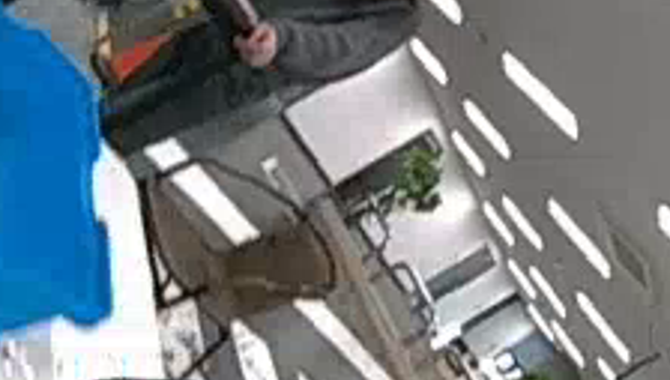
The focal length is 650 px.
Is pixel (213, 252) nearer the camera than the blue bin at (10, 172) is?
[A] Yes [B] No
B
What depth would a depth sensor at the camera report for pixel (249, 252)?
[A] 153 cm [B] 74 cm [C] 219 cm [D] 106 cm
C
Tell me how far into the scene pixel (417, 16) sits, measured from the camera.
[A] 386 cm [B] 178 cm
B
